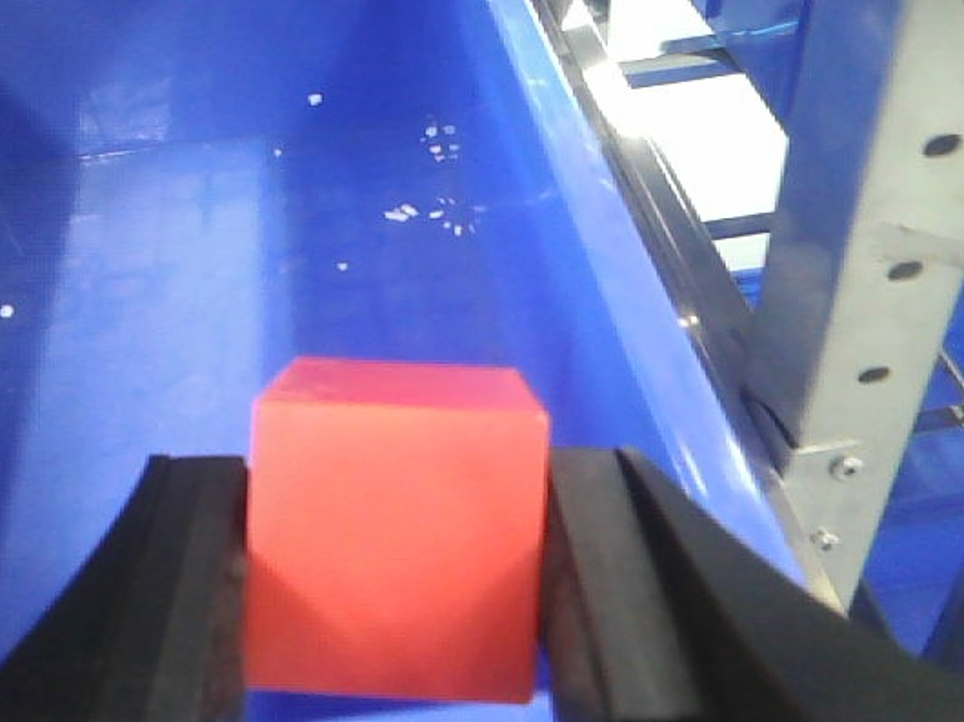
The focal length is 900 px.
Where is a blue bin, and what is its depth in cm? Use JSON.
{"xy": [159, 140], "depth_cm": 59.8}
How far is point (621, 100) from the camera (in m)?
0.628
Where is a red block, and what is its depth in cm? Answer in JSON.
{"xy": [401, 473], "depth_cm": 10.1}
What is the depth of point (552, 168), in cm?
30.2
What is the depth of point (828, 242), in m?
0.322
